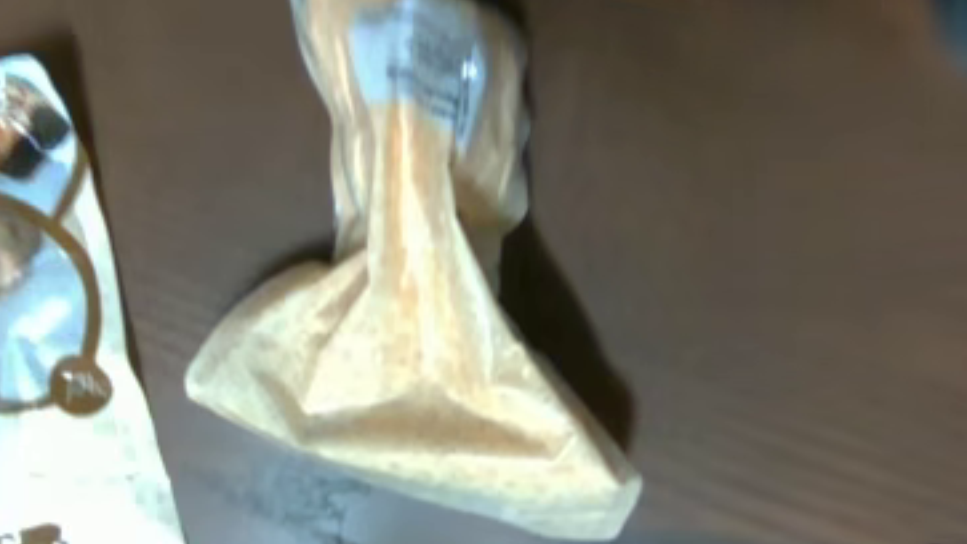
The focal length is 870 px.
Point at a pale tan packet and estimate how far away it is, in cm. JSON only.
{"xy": [366, 364], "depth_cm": 27.2}
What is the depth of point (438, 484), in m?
0.28
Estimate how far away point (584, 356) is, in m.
0.30
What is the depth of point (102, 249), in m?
0.32
